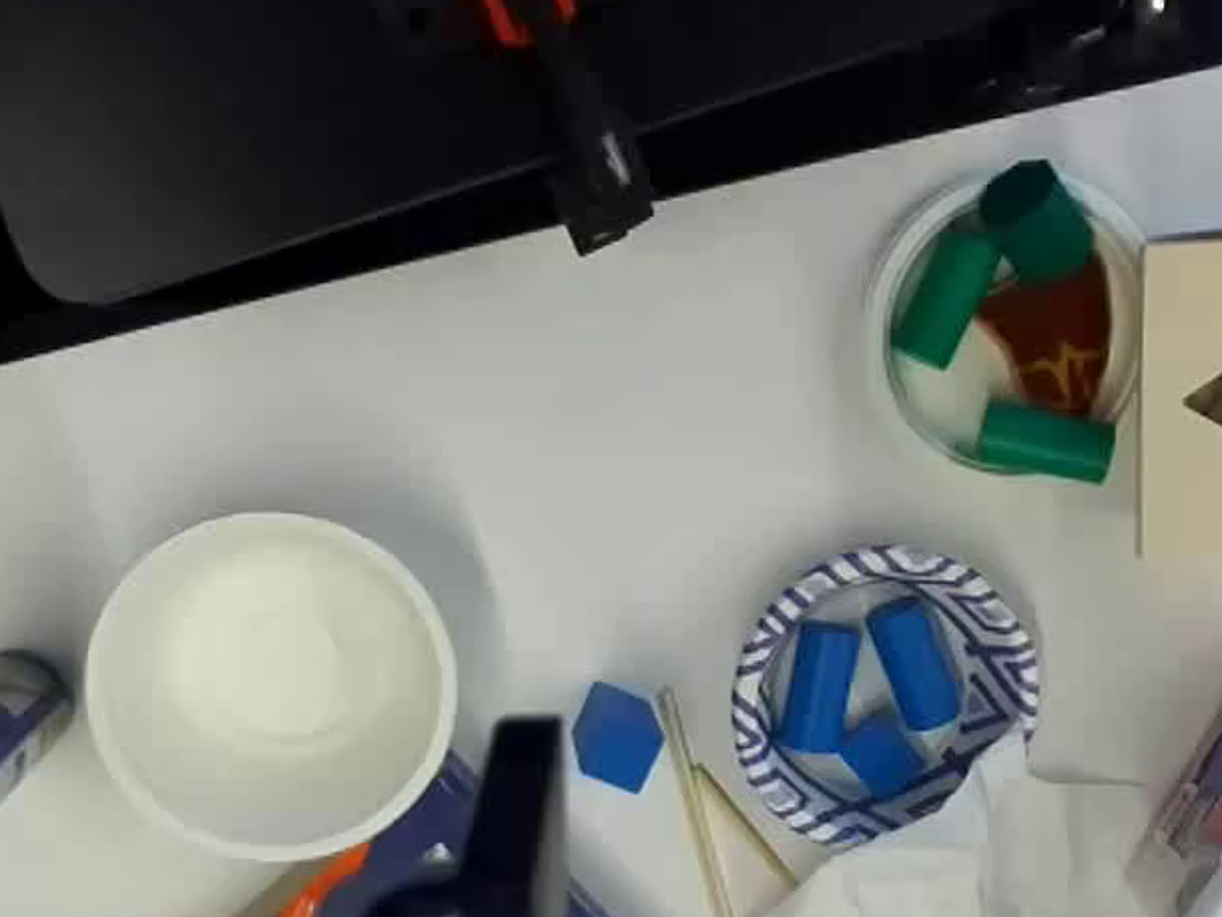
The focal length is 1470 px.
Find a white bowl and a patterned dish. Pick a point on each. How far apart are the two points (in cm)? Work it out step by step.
White bowl: at (269, 655), depth ~ 68.2 cm
Patterned dish: at (803, 789), depth ~ 72.8 cm
Gap across the image ~ 26.0 cm
Depth gap = 72.8 - 68.2 = 4.6 cm
Distance = sqrt(gap across the image**2 + depth gap**2) = sqrt(26.0**2 + 4.6**2) = 26.4 cm
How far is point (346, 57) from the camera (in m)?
0.527
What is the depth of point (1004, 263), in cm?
68.8
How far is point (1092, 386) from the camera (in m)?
0.707
